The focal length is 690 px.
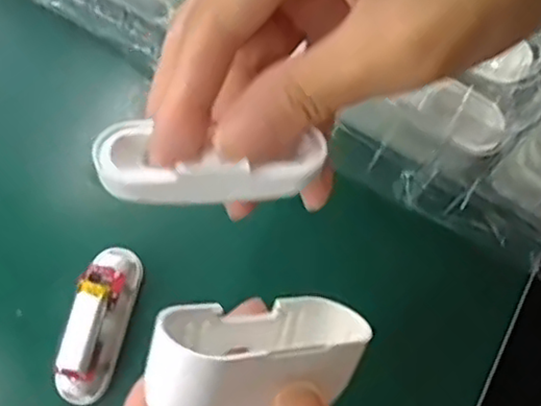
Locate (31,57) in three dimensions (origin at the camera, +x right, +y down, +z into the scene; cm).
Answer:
(-12.8, -7.8, 37.0)

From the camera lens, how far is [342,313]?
20.5 cm

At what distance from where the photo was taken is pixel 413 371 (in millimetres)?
300

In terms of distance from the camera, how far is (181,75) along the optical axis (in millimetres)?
187

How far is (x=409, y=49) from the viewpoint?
0.174 metres

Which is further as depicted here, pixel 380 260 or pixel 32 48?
pixel 32 48

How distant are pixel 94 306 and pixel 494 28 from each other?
17.5cm

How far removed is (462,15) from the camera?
0.171 meters

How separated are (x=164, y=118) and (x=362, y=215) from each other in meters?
0.144

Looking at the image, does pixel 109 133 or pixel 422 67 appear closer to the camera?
pixel 422 67

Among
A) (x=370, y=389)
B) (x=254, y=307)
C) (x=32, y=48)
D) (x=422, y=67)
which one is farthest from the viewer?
(x=32, y=48)

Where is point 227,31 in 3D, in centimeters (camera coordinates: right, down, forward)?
(-1.1, -4.5, 18.3)

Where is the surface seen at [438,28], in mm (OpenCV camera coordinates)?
(42, -43, 172)

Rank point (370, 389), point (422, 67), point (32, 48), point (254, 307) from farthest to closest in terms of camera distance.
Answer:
point (32, 48) → point (370, 389) → point (254, 307) → point (422, 67)

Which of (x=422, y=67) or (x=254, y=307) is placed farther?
(x=254, y=307)

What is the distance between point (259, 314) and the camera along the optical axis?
0.195 meters

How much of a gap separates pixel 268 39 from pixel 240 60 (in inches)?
0.43

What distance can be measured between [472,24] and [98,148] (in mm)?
106

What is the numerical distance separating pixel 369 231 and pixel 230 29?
15.2 cm

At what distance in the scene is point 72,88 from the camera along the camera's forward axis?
38.2 cm

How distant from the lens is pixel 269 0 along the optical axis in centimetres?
18.2

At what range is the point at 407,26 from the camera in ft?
0.565
